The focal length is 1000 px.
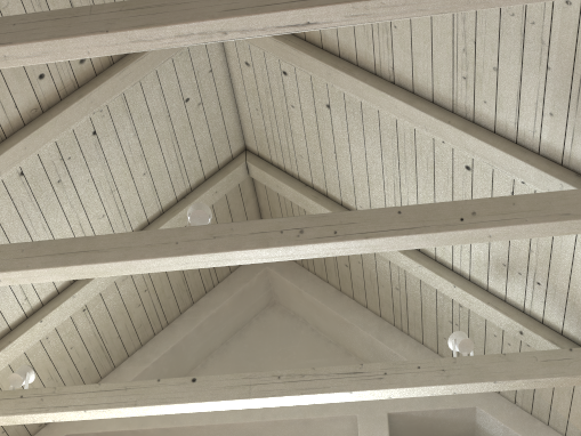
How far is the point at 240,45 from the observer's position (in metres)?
3.01

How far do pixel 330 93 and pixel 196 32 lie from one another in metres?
1.07

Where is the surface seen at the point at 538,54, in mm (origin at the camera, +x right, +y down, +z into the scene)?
(515, -337, 2172)

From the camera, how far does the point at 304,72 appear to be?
2853 mm

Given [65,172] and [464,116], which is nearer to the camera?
[464,116]

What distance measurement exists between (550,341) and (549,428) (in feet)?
1.60

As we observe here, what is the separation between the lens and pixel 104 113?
2.86 m

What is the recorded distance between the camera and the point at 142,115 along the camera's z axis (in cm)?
297

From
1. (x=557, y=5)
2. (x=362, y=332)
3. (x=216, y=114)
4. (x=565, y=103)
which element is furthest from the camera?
(x=362, y=332)

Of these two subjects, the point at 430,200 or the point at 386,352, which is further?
the point at 386,352

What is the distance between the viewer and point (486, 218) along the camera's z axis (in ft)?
7.15

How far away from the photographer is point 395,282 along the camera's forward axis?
3216mm

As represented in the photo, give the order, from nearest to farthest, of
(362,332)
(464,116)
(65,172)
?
(464,116), (65,172), (362,332)

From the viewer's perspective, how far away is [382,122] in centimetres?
273

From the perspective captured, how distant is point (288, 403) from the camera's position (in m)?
2.67

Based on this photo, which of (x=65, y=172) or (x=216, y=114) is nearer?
(x=65, y=172)

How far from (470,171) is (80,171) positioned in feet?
3.62

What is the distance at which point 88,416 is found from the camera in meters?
2.72

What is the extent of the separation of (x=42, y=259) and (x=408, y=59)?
99 cm

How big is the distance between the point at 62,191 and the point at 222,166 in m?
0.64

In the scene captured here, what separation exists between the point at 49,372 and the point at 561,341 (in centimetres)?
160

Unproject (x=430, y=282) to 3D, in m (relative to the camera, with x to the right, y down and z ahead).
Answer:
(0.41, 0.19, 2.98)

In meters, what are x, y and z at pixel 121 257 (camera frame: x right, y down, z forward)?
(-0.38, 0.09, 2.24)
